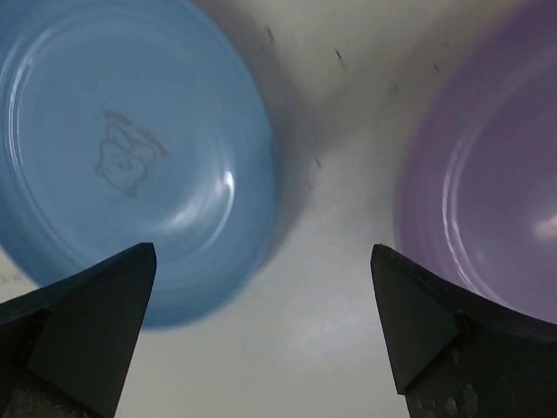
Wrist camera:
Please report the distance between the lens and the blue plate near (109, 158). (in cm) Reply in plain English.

The camera sees the blue plate near (109, 158) at a depth of 23.3 cm.

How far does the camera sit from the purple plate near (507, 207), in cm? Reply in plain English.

Looking through the camera, the purple plate near (507, 207) is about 18.6 cm away.

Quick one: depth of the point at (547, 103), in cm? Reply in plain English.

Judging by eye, the point at (547, 103) is 16.9 cm from the camera.

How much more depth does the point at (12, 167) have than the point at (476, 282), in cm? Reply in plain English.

The distance from the camera to the point at (12, 167) exceeds that to the point at (476, 282) by 5.1 cm.

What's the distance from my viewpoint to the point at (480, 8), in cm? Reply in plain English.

The distance between the lens and the point at (480, 8) is 16.5 cm.

